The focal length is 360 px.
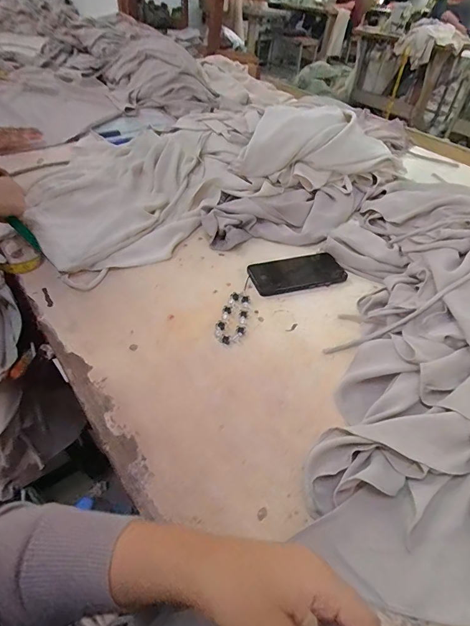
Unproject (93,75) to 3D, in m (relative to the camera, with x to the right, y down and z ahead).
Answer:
(-0.519, -0.872, 1.330)

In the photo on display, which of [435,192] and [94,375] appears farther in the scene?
[435,192]

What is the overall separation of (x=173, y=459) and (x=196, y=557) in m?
0.161

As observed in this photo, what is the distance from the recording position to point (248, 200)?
0.726 m

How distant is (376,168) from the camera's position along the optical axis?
2.789ft

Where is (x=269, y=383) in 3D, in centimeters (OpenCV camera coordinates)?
(4.5, 9.1, 47.2)

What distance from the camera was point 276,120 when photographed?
765 mm

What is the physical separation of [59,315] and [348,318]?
0.440 m

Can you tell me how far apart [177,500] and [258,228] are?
0.498 meters

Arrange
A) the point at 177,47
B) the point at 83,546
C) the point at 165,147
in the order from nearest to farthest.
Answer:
the point at 83,546 → the point at 165,147 → the point at 177,47

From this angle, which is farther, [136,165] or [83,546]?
[136,165]

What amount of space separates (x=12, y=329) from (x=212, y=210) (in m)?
0.401

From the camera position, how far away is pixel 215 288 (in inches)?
23.60

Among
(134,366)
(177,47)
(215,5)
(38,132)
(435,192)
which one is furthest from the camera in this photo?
(215,5)

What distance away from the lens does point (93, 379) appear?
1.517 feet

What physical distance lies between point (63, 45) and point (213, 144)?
1.301m

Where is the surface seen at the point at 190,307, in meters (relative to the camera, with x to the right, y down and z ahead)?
(-0.070, -0.008, 0.563)

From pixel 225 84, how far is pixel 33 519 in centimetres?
143.1

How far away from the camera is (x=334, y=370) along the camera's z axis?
49.1 centimetres

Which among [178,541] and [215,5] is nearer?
[178,541]

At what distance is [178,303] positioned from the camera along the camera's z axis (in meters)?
0.566

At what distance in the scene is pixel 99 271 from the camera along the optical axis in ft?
1.995

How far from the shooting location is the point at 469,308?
19.91 inches
